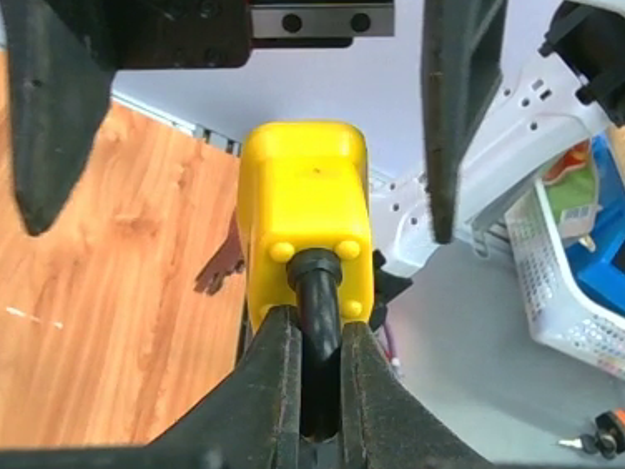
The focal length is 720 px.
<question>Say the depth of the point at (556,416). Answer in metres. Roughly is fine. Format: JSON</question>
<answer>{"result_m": 0.79}</answer>
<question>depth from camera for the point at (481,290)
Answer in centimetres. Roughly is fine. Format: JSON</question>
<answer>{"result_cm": 88}</answer>
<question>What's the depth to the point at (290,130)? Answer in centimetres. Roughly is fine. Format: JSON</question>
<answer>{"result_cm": 15}</answer>
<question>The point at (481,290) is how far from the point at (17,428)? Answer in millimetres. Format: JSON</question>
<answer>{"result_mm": 565}</answer>
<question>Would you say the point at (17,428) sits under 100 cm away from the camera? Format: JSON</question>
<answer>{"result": true}</answer>
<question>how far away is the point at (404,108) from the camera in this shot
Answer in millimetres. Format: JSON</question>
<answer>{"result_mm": 865}</answer>
